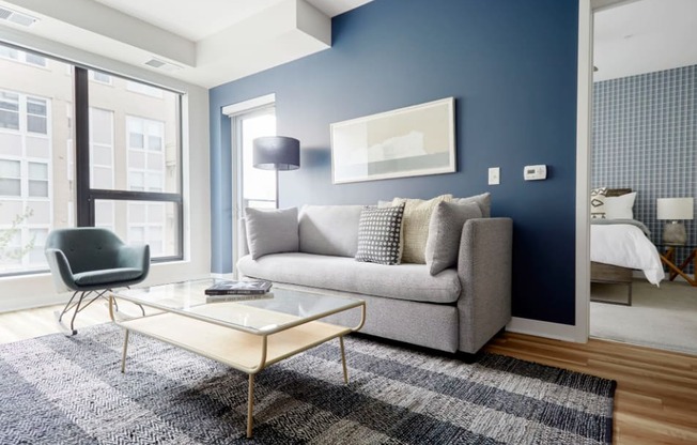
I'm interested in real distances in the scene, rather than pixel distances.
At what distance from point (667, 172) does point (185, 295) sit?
221 inches

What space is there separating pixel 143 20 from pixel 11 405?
341cm

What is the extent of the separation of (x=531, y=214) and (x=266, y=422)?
80.3 inches

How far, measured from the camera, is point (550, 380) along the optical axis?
1.71 meters

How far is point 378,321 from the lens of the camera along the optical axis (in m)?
2.15

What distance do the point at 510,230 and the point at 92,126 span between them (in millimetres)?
4026

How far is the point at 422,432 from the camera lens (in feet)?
4.22

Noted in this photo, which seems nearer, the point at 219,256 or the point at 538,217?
the point at 538,217

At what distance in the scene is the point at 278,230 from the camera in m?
3.04

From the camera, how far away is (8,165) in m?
3.18

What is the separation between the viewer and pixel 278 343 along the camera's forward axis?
1.52 metres

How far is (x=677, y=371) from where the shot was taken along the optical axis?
1.82 meters

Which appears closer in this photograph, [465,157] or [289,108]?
[465,157]

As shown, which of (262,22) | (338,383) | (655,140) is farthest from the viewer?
(655,140)

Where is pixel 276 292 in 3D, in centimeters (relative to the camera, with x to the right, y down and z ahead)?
(-39, 38, 194)

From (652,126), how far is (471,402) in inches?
196

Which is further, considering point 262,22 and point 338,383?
point 262,22

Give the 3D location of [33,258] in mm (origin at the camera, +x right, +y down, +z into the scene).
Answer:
(-2925, 333, 3350)

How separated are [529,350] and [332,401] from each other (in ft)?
4.26

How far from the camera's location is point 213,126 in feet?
15.1

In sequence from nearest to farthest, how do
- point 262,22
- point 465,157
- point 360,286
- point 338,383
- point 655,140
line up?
point 338,383 → point 360,286 → point 465,157 → point 262,22 → point 655,140

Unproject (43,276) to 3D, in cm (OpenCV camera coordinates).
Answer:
(-277, 49, 327)

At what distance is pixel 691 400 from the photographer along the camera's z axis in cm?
153
